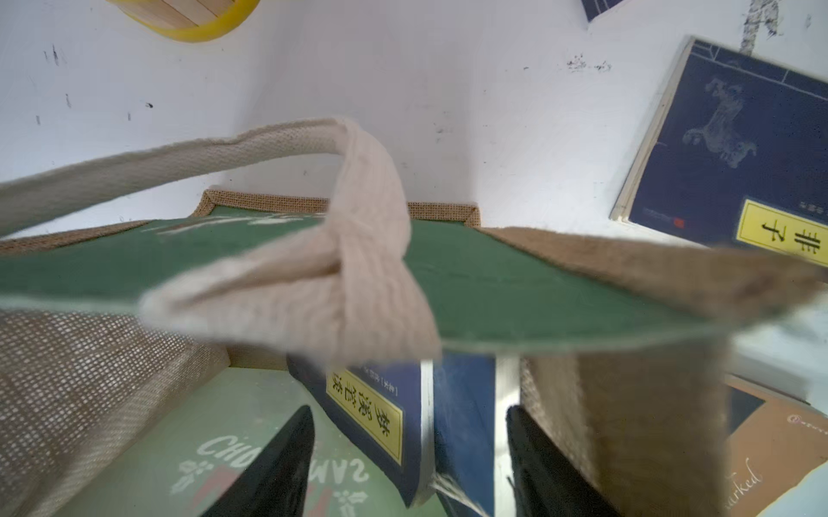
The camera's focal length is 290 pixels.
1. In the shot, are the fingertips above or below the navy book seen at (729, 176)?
Below.
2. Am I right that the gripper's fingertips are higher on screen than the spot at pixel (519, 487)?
Yes.
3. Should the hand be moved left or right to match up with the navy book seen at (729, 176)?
Right.
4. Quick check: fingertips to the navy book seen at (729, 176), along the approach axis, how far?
156 mm.
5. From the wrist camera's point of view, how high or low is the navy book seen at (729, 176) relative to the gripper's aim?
Up by 41 mm.
